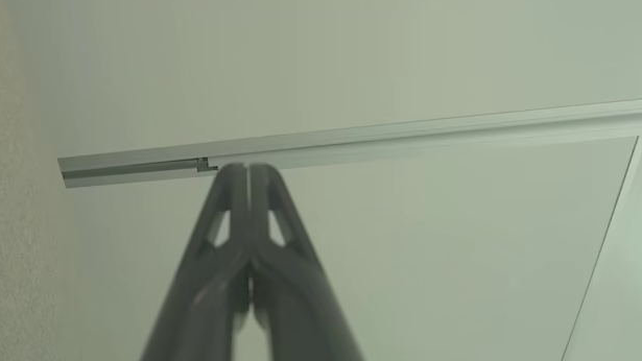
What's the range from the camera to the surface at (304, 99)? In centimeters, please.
77.9 centimetres
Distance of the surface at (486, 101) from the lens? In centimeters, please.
81.7 centimetres
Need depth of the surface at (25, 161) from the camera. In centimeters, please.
36.5 centimetres
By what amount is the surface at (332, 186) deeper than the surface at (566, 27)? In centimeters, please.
12.7 centimetres
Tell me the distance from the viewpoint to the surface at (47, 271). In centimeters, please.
38.1 centimetres
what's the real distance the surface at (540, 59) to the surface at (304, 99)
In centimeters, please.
35.4 centimetres
